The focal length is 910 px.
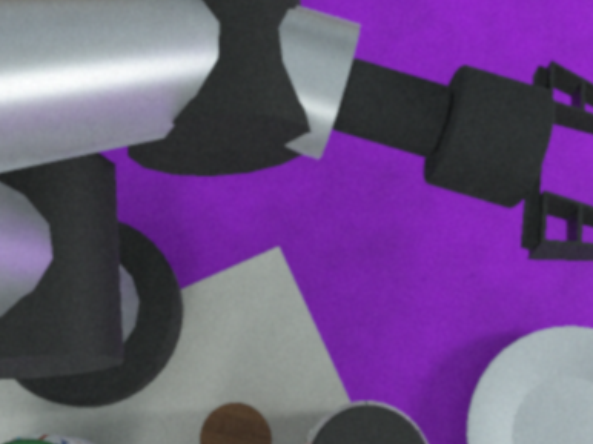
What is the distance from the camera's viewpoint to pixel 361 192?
26.51 inches

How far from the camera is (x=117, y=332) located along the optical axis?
468 millimetres

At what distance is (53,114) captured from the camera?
0.37m

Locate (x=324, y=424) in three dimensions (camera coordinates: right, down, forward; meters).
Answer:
(0.016, 0.117, 0.535)

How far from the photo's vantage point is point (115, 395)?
1.979 ft

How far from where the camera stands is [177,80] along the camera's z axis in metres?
0.42

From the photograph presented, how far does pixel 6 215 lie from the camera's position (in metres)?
0.41

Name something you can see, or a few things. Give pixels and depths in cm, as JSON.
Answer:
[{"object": "plate", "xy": [579, 441], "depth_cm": 62.7}, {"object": "cylinder", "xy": [235, 438], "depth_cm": 58.0}]

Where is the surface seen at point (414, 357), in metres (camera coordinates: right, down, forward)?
(0.082, 0.094, 0.644)

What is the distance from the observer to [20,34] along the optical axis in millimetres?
356

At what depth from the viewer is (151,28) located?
0.41 metres
